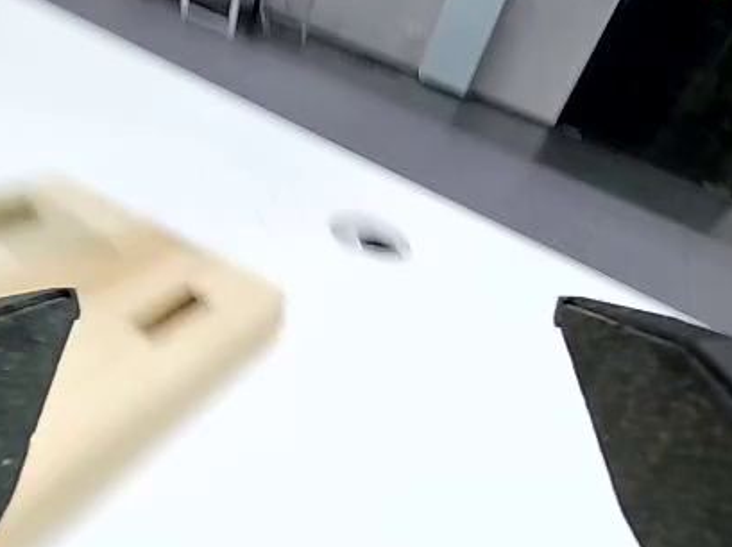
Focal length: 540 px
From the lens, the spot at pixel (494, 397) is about 26.1 centimetres away.
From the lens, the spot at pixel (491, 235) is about 43.8 centimetres away.
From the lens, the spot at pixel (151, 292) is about 20.0 centimetres away.
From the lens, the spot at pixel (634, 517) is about 7.8 centimetres away.
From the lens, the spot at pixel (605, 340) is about 8.6 centimetres away.
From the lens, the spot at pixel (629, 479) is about 8.0 centimetres away.
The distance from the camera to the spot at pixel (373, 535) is 17.5 centimetres.
